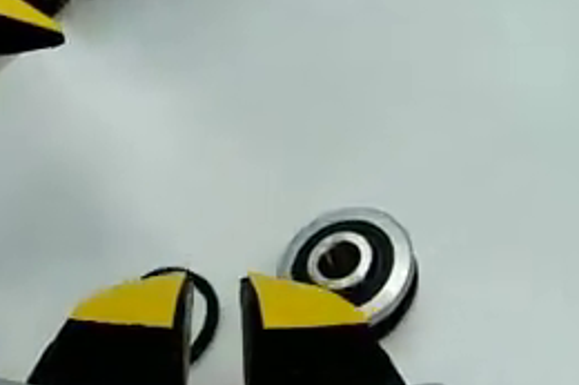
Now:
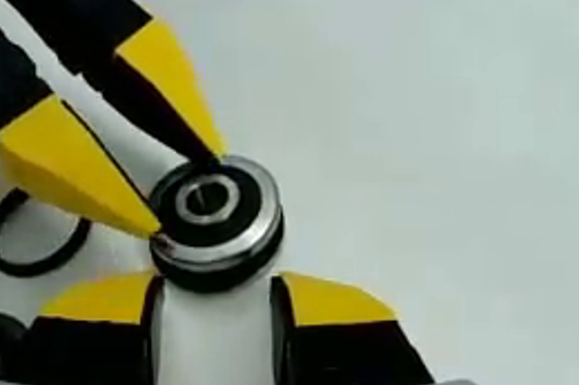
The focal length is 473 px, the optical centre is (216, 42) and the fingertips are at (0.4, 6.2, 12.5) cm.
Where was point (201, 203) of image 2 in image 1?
[332, 266]
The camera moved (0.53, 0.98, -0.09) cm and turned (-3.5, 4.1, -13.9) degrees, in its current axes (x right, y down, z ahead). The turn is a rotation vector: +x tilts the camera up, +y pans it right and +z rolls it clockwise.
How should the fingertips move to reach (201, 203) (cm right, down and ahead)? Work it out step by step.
Same point in image 1: (332, 266)
Lens distortion: too large to triangulate
Estimated depth ≈ 13.3 cm
Right of the camera ≈ -0.4 cm
Down from the camera ≈ 4.7 cm
From the fingertips = (right, down, depth) - fingertips = (-0.4, 4.7, 13.3) - (0.4, 6.2, 12.5) = (-0.8, -1.5, 0.8) cm
Would the fingertips close on that exact spot? maybe
